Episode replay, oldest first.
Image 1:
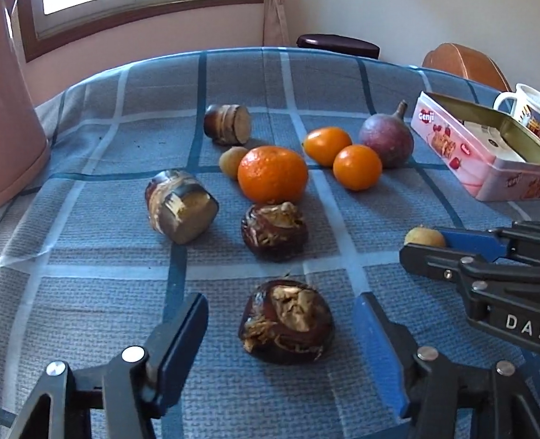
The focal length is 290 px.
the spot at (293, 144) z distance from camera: 263mm
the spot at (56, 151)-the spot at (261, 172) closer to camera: the spot at (261, 172)
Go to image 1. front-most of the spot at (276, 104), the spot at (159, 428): the spot at (159, 428)
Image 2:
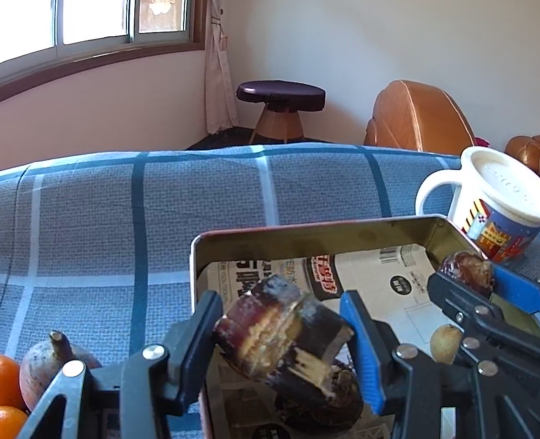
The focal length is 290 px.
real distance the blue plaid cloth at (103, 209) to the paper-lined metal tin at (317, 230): 167mm
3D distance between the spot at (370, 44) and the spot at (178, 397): 2340mm
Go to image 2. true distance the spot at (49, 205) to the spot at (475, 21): 2591mm
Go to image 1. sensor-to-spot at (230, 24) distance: 1586mm
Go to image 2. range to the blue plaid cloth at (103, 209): 202mm
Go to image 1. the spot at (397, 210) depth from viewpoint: 202mm
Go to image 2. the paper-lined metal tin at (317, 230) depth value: 187mm
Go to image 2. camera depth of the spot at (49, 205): 192mm
